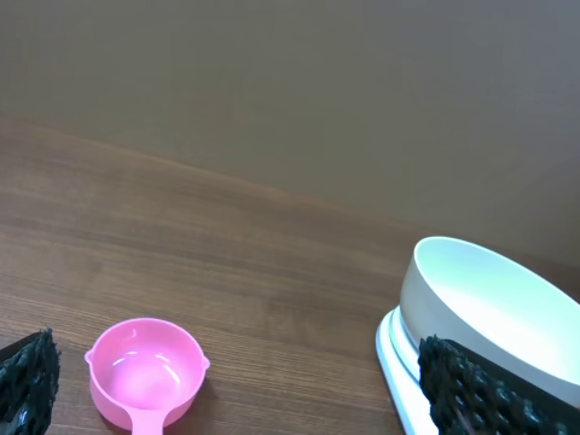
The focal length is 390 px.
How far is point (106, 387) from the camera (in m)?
0.259
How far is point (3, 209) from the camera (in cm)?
39.5
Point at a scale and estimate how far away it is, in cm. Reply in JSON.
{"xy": [396, 349], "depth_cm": 33.6}
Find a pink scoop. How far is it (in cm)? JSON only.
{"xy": [146, 361], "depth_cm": 28.1}
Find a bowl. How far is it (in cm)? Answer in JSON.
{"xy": [477, 301], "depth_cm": 39.0}
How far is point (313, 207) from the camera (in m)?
0.624
